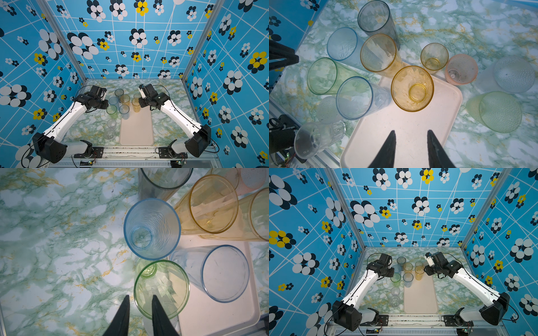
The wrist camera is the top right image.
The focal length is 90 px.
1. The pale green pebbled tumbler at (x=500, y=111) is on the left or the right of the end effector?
right
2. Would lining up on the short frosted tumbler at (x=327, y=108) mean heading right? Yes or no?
no
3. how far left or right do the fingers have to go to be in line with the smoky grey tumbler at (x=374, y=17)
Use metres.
0.100 metres left
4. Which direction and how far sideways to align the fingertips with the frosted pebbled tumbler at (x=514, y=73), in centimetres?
22.1 centimetres right
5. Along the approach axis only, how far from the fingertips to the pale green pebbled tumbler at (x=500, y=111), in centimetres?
8.0 centimetres
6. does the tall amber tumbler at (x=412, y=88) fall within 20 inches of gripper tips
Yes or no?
yes
